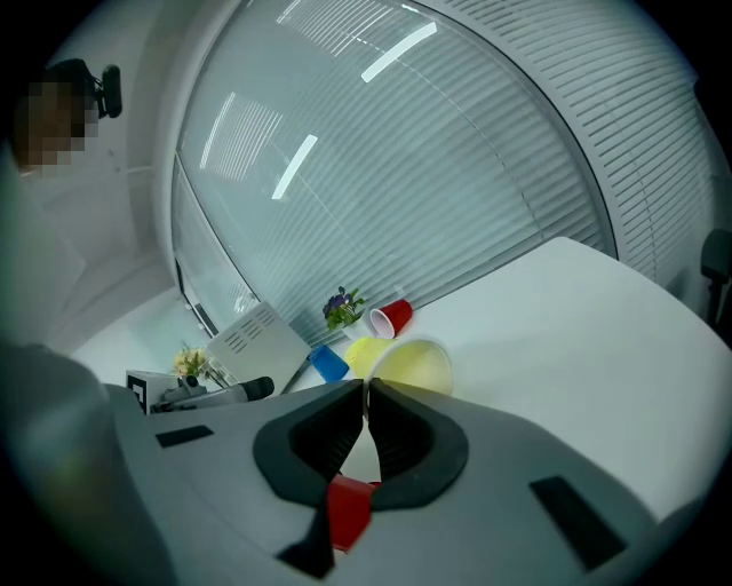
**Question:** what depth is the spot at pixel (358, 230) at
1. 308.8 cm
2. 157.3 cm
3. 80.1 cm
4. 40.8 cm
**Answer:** 4.

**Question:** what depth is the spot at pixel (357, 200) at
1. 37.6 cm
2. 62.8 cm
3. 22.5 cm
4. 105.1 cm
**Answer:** 1.

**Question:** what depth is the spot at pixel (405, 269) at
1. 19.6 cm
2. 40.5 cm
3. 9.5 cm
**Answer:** 2.

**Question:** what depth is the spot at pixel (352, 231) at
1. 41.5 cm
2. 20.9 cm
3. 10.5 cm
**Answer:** 1.

